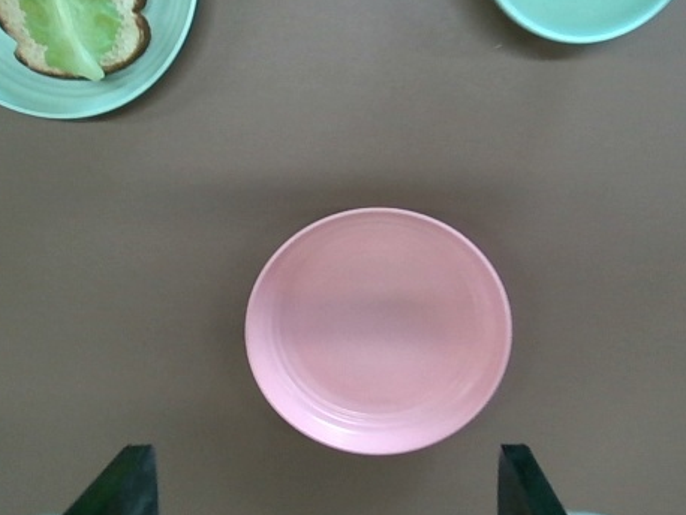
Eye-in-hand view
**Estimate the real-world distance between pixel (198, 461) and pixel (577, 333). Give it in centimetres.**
33.1

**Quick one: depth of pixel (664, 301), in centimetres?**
44.4

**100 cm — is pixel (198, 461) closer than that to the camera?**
Yes

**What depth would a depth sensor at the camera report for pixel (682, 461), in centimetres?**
48.0

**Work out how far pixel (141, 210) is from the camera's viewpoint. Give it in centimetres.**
44.3

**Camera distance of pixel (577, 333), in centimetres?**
45.5

